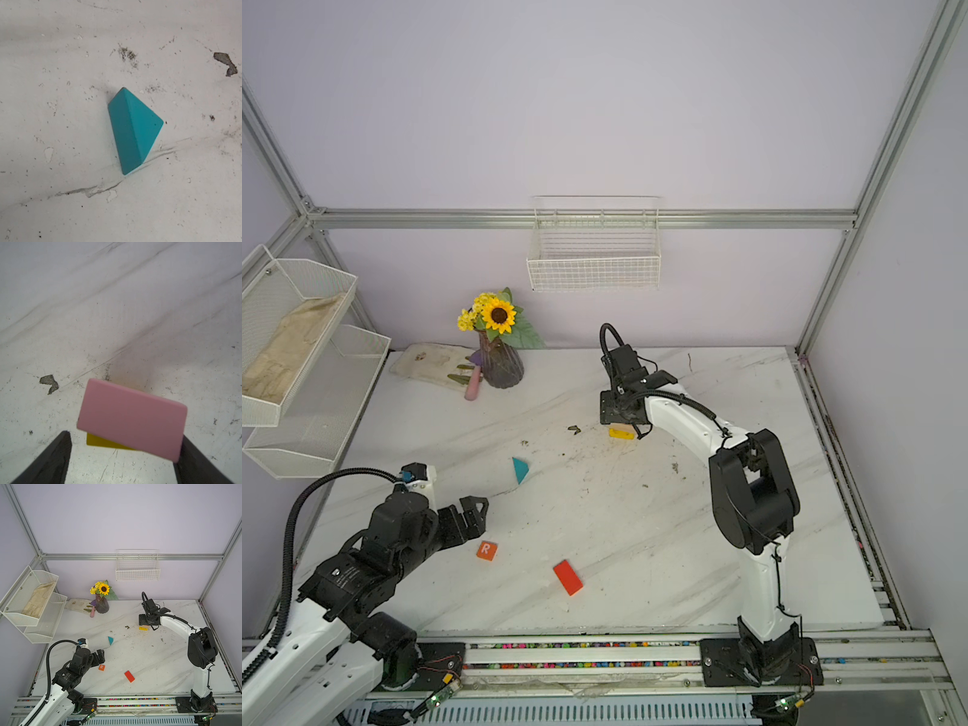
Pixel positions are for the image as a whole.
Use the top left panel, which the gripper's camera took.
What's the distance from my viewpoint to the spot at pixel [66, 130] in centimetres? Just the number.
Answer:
25.1
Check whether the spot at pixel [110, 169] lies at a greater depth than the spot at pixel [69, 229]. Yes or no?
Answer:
Yes
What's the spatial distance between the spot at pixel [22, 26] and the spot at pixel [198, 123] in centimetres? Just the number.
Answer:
17.4
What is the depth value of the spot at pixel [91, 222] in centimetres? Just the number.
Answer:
22.8
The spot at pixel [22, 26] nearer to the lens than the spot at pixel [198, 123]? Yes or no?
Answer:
Yes
